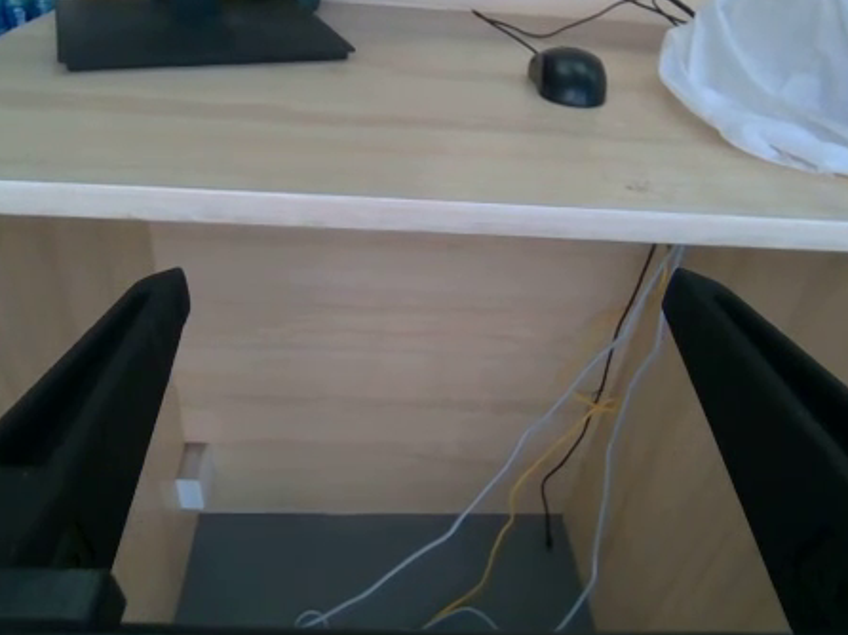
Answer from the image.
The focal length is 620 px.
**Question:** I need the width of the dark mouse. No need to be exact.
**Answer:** about 5 centimeters

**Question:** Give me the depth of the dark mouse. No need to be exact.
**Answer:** about 45 centimeters

